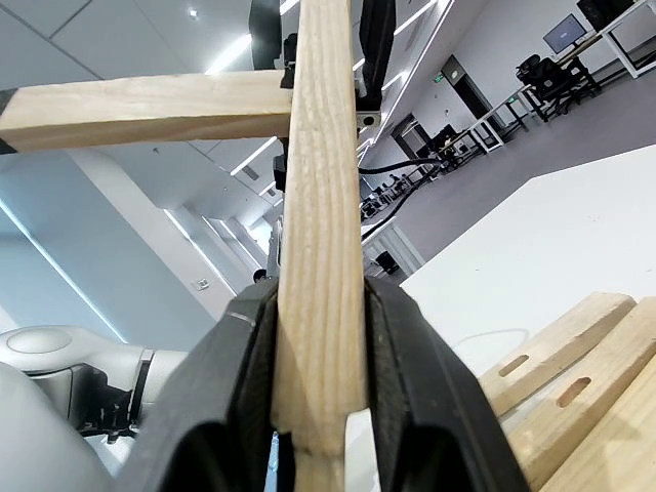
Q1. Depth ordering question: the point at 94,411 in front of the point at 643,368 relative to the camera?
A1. no

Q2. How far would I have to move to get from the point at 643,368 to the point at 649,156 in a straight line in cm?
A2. 38.9

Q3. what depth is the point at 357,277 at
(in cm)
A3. 8.1

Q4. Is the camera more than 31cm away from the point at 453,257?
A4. yes

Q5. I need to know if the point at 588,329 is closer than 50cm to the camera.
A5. yes

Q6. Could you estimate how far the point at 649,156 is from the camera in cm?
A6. 40.9

